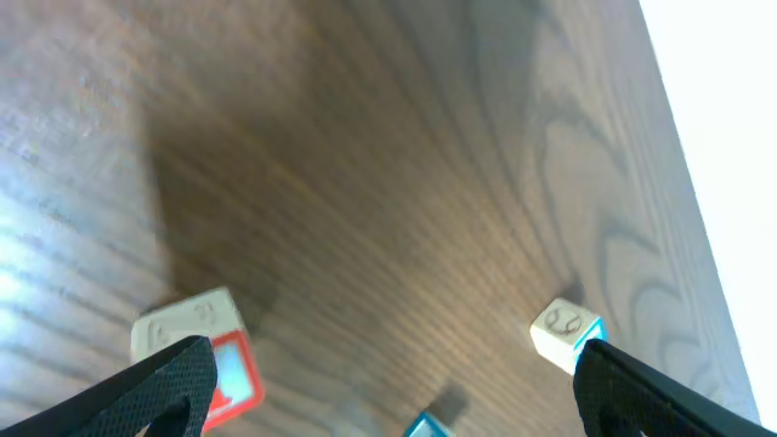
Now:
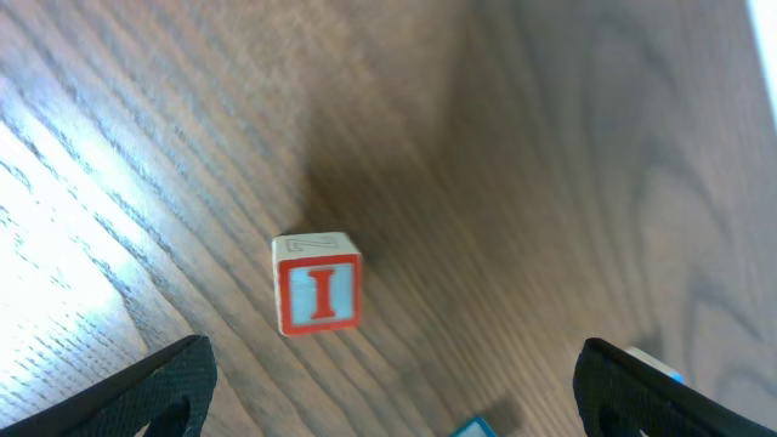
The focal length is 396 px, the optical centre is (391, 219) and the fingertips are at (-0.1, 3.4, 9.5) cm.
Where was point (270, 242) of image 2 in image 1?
[129, 332]
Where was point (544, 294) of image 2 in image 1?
[466, 278]
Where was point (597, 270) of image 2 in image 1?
[514, 238]
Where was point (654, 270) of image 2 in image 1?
[566, 222]
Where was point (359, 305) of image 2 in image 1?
[258, 378]
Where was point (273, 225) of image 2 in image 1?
[129, 306]
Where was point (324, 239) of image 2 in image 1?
[198, 312]
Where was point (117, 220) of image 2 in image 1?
out of view
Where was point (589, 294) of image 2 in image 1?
[509, 263]
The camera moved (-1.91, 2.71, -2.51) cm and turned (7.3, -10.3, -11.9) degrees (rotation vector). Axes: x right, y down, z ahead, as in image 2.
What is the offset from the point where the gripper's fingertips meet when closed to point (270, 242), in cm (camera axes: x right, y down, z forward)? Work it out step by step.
Match in image 1: (129, 332)
Lens distortion: small
Corrected for the turn = (129, 332) rotated by (-7.3, 10.3, 11.9) degrees = (193, 327)
Shift in y = 327 - 242 = 85 px
Pixels from centre = 327 - 219 = 108 px
Depth = (focal length · move down - pixels from centre · move ahead) / shift = (396 · 2.71 - 108 · (-2.51)) / 85 = (1073.16 - (-271.08)) / 85 = 1344.24 / 85 = 15.8 cm
Right of the camera = (x - centre x) · depth / focal length = (270 - 391) · 15.8 / 396 = -4.8 cm
Down from the camera = (y - centre y) · depth / focal length = (242 - 219) · 15.8 / 396 = 0.9 cm
Offset = (right, down, depth) - fingertips = (-4.8, 0.9, 15.8) - (-0.1, 3.4, 9.5) = (-4.7, -2.5, 6.3) cm
Would closing now pinch that exact spot? no
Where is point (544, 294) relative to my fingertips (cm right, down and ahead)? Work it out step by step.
Match in image 1: (466, 278)
Lens distortion: small
Corrected for the turn = (466, 278) rotated by (-7.3, 10.3, 11.9) degrees = (526, 358)
Shift in y = 358 - 294 = 64 px
Pixels from centre = 358 - 219 = 139 px
Depth = (focal length · move down - pixels from centre · move ahead) / shift = (396 · 2.71 - 139 · (-2.51)) / 64 = (1073.16 - (-348.89)) / 64 = 1422.05 / 64 = 22.2 cm
Right of the camera ≈ 8.7 cm
Down from the camera ≈ 4.3 cm
Offset = (right, down, depth) - fingertips = (8.7, 4.3, 22.2) - (-0.1, 3.4, 9.5) = (8.8, 0.9, 12.7) cm
Would closing now pinch that exact spot? no
